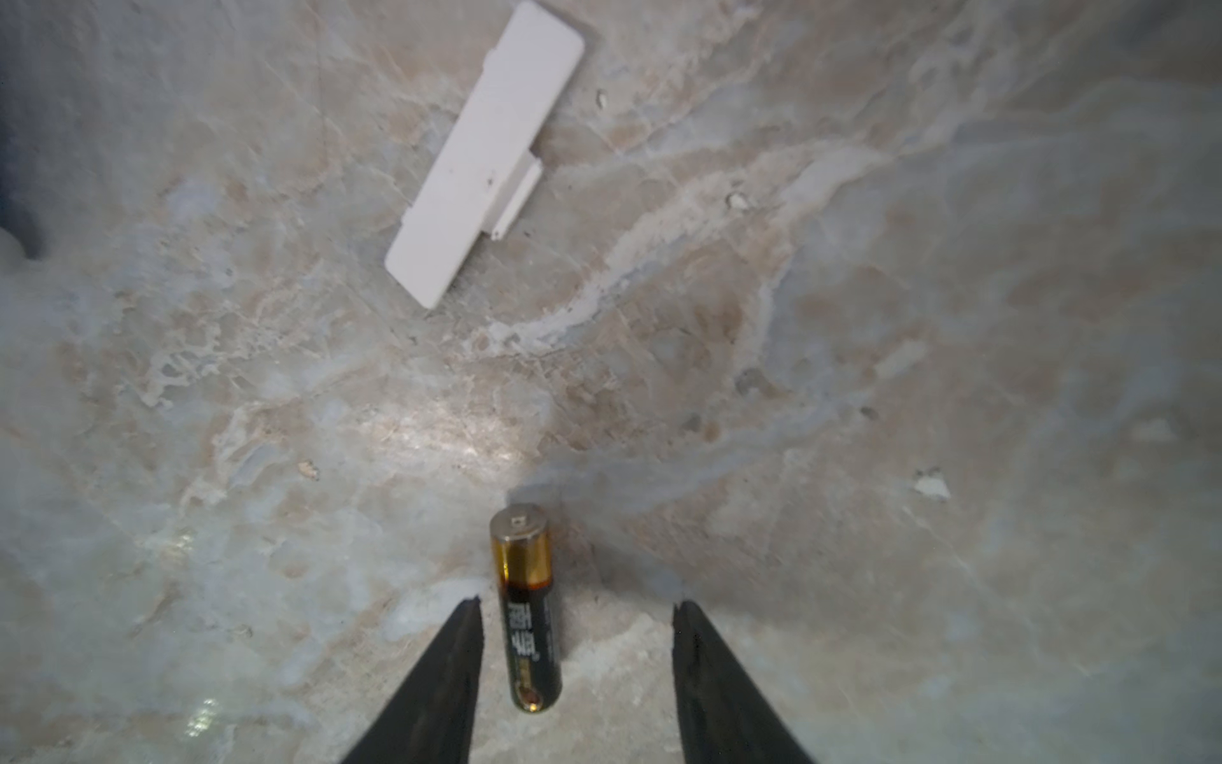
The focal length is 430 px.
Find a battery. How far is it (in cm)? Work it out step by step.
Position in the image: (519, 523)
Opposite edges: (515, 503), (542, 710)
Span in the image = sqrt((542 - 515)^2 + (710 - 503)^2) = 209 px
True span: about 5.1 cm
Depth = focal length * true span / span in the image = 430 * 5.1 / 209 = 10.5 cm
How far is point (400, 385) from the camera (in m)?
0.106
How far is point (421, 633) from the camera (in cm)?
12.5
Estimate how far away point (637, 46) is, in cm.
8.5
